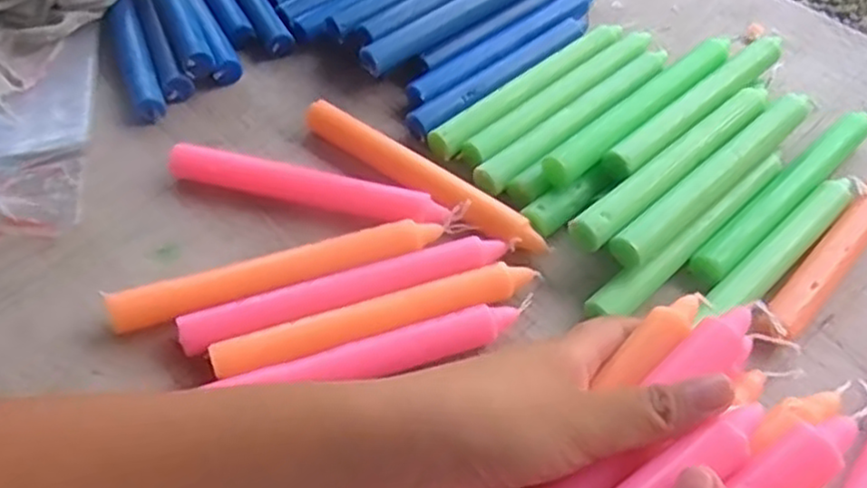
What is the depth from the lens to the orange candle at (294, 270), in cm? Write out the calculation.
Edge pixels: (107, 315), (443, 232)
Real size across the line of sight: about 17.4 cm
Size in pixels = sqrt((443 - 107)^2 + (315 - 232)^2) = 346 px
Focal length: about 720 px
Depth = focal length * real size / size in pixels = 720 * 17.4 / 346 = 36.2 cm
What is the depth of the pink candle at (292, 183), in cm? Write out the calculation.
Edge pixels: (168, 158), (450, 216)
Real size across the line of sight: about 15.8 cm
Size in pixels = sqrt((450 - 168)^2 + (216 - 158)^2) = 288 px
Depth = focal length * real size / size in pixels = 720 * 15.8 / 288 = 39.5 cm
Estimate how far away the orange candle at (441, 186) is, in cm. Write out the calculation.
Edge pixels: (308, 108), (546, 249)
Real size across the line of sight: about 15.4 cm
Size in pixels = sqrt((546 - 308)^2 + (249 - 108)^2) = 277 px
Depth = focal length * real size / size in pixels = 720 * 15.4 / 277 = 40.0 cm
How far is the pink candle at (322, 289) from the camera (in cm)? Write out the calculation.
Edge pixels: (178, 341), (500, 241)
Real size across the line of sight: about 16.8 cm
Size in pixels = sqrt((500 - 178)^2 + (341 - 241)^2) = 337 px
Depth = focal length * real size / size in pixels = 720 * 16.8 / 337 = 35.9 cm
